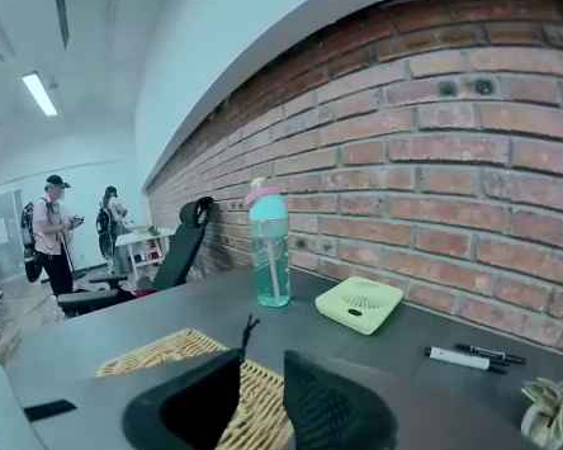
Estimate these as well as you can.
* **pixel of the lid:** (242,429)
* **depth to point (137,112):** 2551 millimetres
